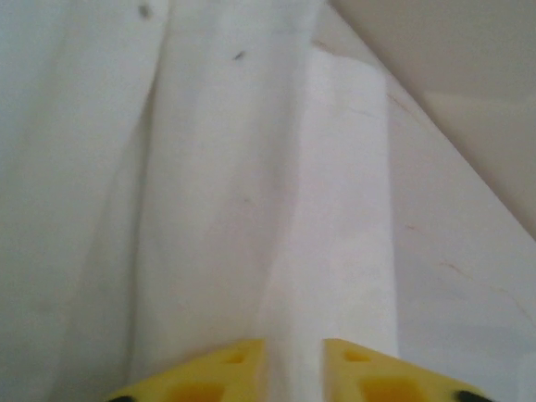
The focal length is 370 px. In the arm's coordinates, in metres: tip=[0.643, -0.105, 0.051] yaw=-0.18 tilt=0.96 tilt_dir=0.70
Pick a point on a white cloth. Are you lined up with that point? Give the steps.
White cloth: pixel (190, 196)
Spot straight below the gripper: (255, 352)
Error right in the picture ≈ -0.024 m
Error up in the picture ≈ 0.042 m
Picture right, in the arm's axes = (cos(yaw), sin(yaw)) = (cos(-0.18), sin(-0.18)) = (0.984, -0.179)
Picture up, in the arm's axes = (-sin(yaw), cos(yaw)) = (0.179, 0.984)
Move = error right × picture right + error up × picture up = -0.024 × (0.984, -0.179) + 0.042 × (0.179, 0.984) = (-0.016, 0.046) m
Goal = tip + move = (0.643, -0.105) + (-0.016, 0.046) = (0.627, -0.059) m
Distance to move = √((-0.016)² + 0.046²) = 0.049 m
Lined up (within 0.02 m)? 0.049 ≥ 0.02, so no
